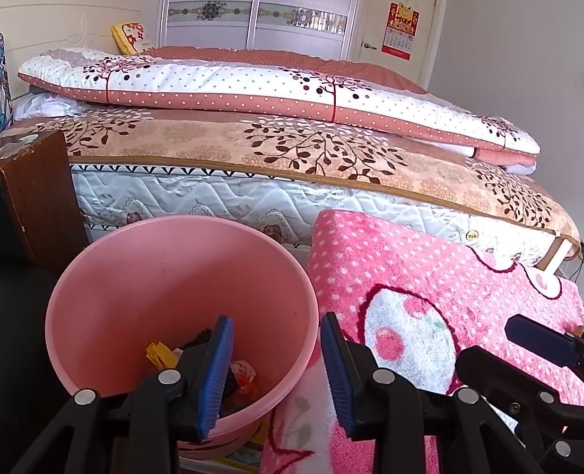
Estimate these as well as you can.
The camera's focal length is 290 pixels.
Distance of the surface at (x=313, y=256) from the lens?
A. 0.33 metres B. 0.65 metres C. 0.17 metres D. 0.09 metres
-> A
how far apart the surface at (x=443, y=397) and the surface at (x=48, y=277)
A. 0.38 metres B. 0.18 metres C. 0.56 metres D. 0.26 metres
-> C
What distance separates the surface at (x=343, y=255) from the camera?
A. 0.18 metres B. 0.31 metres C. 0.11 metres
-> B
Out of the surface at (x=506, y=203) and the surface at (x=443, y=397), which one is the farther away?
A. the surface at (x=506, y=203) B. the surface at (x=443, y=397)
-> A
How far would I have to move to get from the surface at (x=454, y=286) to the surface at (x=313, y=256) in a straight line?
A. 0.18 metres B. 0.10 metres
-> A
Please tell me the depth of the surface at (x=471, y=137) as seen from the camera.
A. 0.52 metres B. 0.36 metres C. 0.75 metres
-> C
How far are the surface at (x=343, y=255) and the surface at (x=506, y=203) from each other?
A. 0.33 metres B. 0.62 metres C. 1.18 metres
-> B
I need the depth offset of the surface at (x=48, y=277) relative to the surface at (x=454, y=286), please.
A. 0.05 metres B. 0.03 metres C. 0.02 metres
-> A
